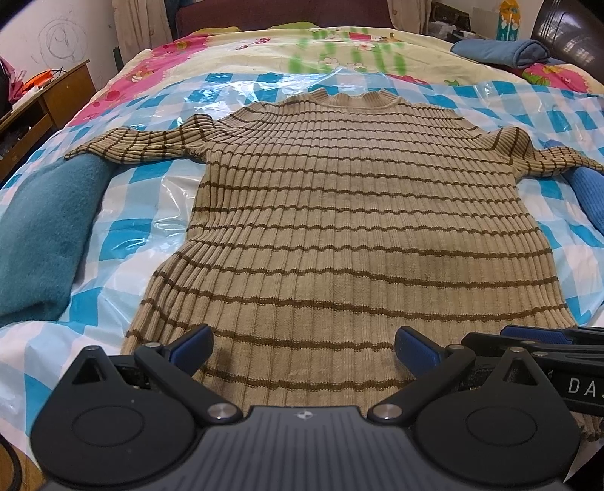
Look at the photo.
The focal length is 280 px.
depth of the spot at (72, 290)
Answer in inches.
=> 8.2 in
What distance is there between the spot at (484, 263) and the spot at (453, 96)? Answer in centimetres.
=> 47.0 cm
